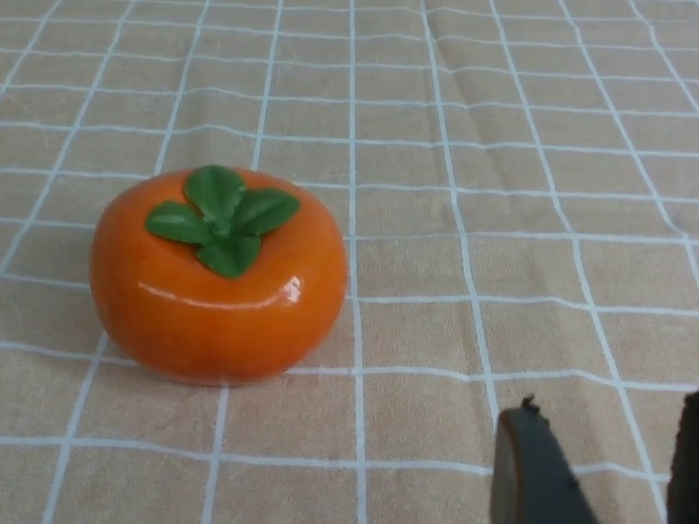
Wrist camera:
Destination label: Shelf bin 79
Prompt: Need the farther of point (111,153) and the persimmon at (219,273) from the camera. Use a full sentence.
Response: In terms of distance to the camera, between point (111,153) and the persimmon at (219,273) the larger belongs to point (111,153).

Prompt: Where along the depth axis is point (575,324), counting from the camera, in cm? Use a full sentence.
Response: From the look of it, point (575,324) is 31.9 centimeters from the camera.

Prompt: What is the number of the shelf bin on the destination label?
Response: Bin 79

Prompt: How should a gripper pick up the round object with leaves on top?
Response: Grip it gently around its smooth sides, keeping clear of the leaves.

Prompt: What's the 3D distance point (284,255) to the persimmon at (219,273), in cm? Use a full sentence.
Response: The direct distance between point (284,255) and the persimmon at (219,273) works out to 2.2 centimeters.

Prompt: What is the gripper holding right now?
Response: Nothing

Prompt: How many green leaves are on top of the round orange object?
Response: There are four green leaves on top.

